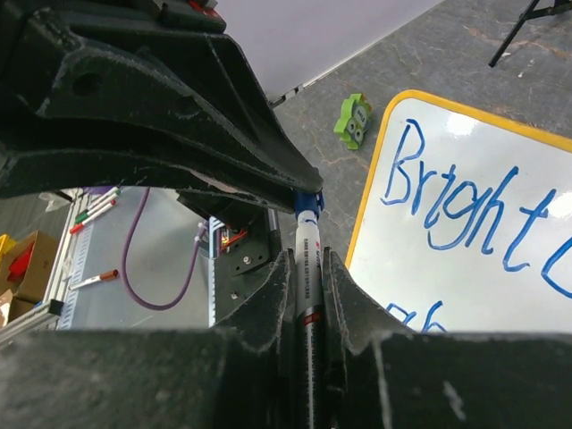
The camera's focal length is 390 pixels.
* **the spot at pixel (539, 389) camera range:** 3 centimetres
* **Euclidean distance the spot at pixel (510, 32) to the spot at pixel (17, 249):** 304 centimetres
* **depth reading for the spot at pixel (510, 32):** 47 centimetres
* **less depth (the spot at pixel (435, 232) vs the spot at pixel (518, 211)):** the spot at pixel (518, 211)
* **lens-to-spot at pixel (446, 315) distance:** 27 centimetres
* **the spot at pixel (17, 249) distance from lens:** 268 centimetres
